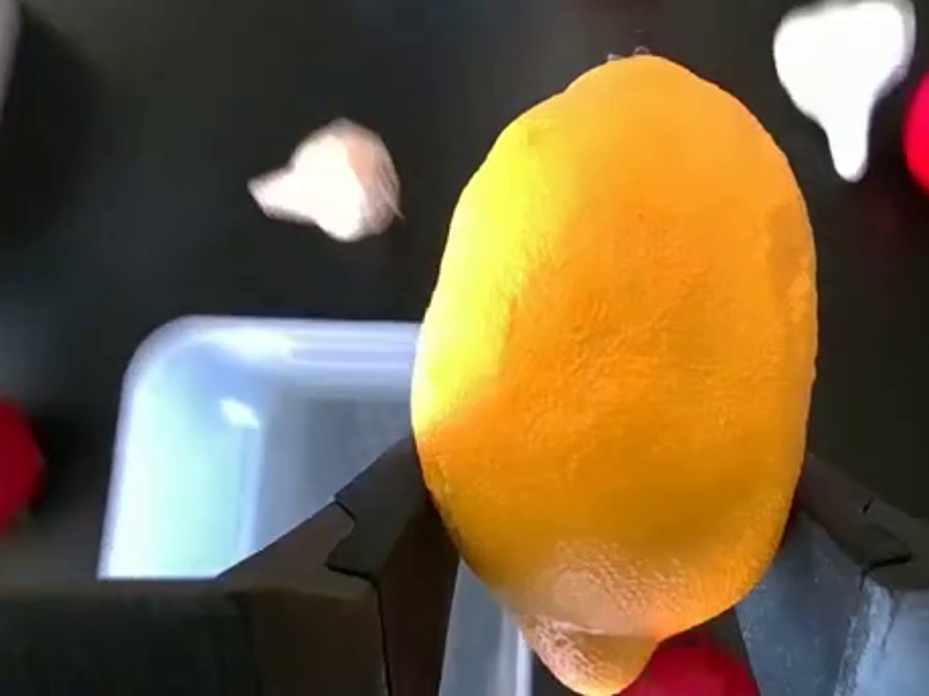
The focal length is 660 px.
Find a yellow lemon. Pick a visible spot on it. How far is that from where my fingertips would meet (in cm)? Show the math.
Where the fingertips would meet: at (587, 451), depth ≈ 11.0 cm
Yellow lemon: at (614, 353), depth ≈ 6.8 cm
Ahead = object depth - fingertip depth = 6.8 - 11.0 = -4.2 cm
Right of the fingertips ≈ -0.1 cm
Down from the fingertips ≈ -1.7 cm
Distance = √(ahead² + right² + down²) = √((-4.2)² + (-0.1)² + (-1.7)²) = 4.5 cm
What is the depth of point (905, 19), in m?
0.272
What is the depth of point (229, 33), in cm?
33.7
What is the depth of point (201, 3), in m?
0.340
